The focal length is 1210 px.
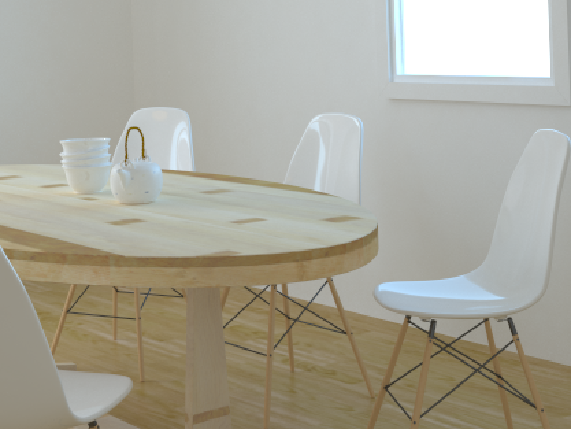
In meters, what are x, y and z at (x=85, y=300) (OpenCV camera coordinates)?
(-0.90, 0.38, 5.51)

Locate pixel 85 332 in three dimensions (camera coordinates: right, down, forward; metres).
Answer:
(-0.80, 0.46, 4.96)

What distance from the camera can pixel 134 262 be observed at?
2.63 metres

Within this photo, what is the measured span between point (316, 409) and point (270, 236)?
1.27 metres

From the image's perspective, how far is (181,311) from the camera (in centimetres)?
526

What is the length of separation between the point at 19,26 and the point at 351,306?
2.13 meters

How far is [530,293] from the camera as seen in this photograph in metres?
3.22

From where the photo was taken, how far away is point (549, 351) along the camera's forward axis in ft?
14.4

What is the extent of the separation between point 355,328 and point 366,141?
739mm

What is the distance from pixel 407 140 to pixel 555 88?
2.61ft

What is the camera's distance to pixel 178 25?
5.91m

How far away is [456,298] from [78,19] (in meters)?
3.27

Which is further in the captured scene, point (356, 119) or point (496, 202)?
point (496, 202)

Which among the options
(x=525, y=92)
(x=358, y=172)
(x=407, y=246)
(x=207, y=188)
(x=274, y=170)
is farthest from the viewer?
(x=274, y=170)

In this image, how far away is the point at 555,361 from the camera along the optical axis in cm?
439

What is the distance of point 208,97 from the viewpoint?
5.79 m

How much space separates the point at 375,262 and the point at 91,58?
199 cm

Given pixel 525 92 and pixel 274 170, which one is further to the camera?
pixel 274 170

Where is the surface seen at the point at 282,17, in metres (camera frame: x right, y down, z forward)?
(-0.01, -0.86, 5.29)

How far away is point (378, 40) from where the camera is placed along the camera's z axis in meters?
4.78

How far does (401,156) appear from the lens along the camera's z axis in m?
4.83

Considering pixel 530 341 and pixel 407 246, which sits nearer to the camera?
pixel 530 341

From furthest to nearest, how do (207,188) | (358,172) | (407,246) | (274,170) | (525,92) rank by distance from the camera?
1. (274,170)
2. (407,246)
3. (525,92)
4. (358,172)
5. (207,188)
